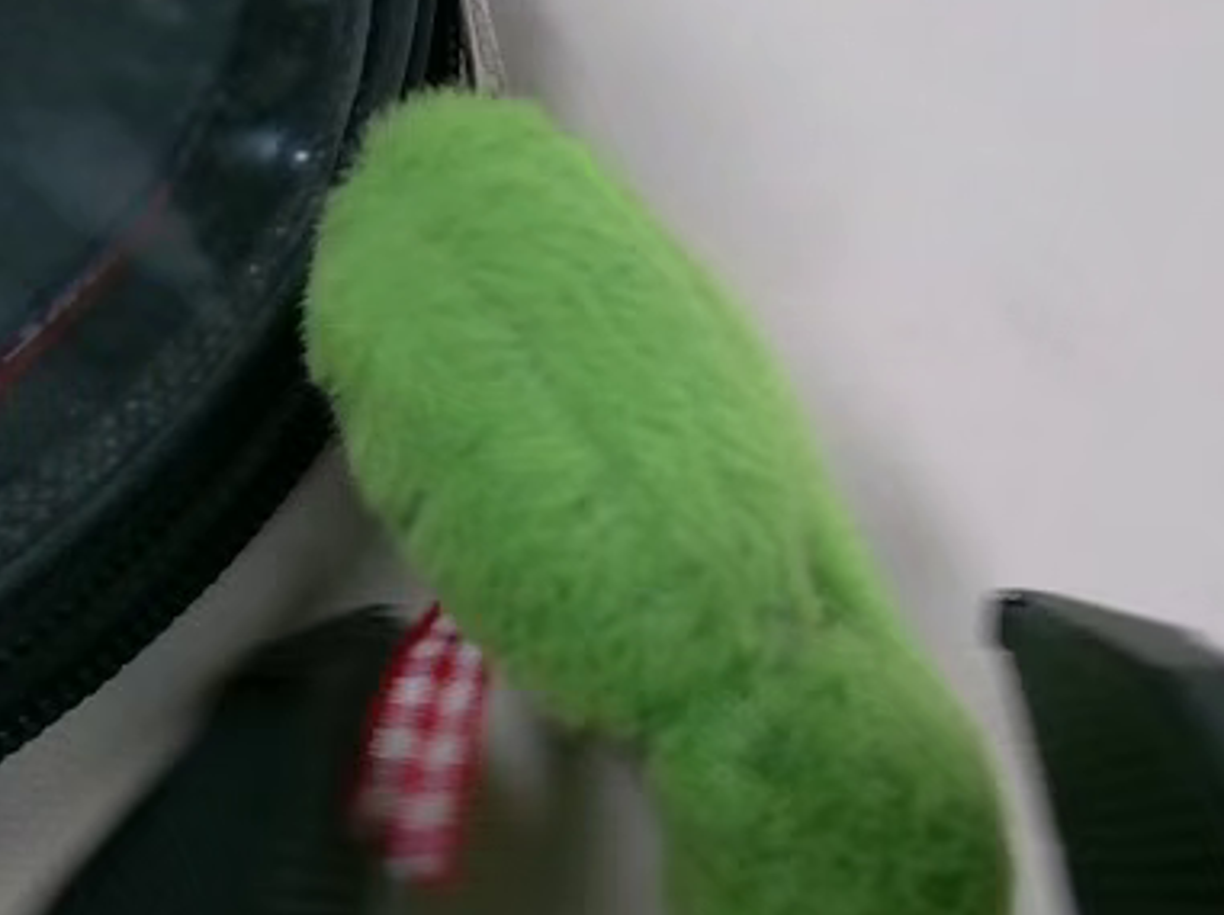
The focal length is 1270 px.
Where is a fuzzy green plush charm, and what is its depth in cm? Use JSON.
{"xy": [634, 585], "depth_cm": 8.5}
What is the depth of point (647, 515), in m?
0.086
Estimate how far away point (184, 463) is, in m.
0.097
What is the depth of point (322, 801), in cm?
7.8
